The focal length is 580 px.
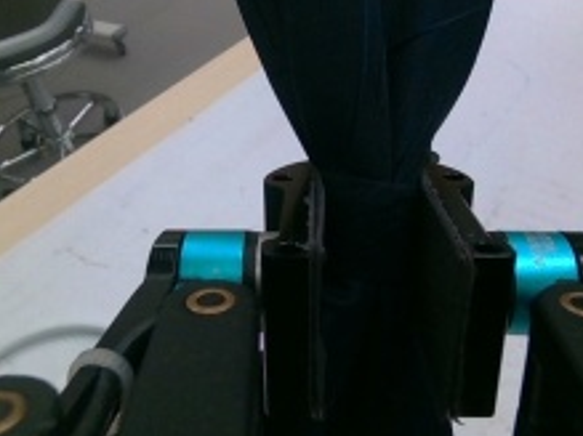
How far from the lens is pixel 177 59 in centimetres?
176.6

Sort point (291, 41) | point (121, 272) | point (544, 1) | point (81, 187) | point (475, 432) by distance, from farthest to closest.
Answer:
point (544, 1), point (81, 187), point (121, 272), point (475, 432), point (291, 41)

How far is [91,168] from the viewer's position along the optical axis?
467 millimetres

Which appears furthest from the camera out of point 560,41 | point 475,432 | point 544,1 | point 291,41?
point 544,1

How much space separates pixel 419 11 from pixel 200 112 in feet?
1.33

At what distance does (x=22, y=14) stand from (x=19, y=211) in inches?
34.25

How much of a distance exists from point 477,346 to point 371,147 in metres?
0.03

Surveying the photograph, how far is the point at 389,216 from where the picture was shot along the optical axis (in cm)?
8.4

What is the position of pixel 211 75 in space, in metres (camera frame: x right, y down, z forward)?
(-0.075, -0.134, 0.539)

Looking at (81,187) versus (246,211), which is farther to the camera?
(81,187)

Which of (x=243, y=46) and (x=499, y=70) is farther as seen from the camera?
(x=243, y=46)

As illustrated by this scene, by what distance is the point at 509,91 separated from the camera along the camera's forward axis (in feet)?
1.46

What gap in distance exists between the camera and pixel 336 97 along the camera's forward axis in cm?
7.8

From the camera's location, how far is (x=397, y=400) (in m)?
0.09

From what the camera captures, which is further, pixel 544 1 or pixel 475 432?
pixel 544 1

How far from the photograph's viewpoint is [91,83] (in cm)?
172.2

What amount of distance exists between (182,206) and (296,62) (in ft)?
1.09

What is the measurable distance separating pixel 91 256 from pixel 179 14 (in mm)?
1754

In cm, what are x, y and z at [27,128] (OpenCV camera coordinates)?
(-64.3, -21.9, 141.3)

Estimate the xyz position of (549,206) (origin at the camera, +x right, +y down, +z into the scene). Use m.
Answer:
(0.164, -0.008, 0.362)

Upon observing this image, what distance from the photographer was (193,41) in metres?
1.83

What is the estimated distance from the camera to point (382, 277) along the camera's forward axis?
3.41 inches

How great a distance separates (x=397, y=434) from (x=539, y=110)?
39.3 centimetres
